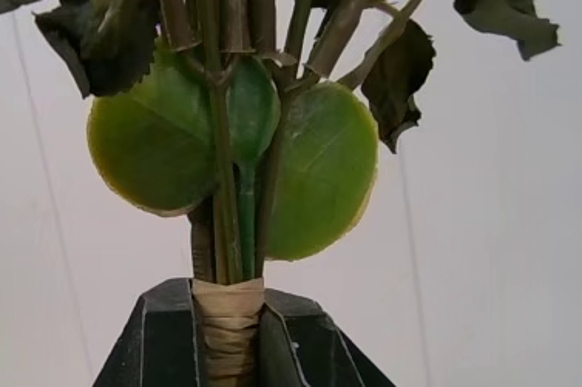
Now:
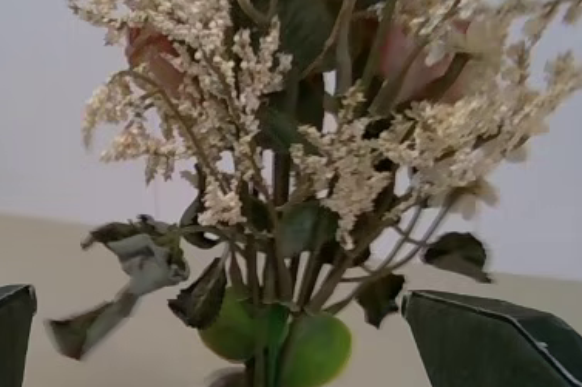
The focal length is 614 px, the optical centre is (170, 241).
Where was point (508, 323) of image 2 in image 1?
on the gripper
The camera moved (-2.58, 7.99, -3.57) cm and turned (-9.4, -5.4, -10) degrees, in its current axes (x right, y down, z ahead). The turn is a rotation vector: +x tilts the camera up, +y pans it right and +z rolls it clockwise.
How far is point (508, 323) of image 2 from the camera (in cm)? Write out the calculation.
Match in image 1: it moves with the camera, so can't triangulate
Estimated depth: about 7.7 cm
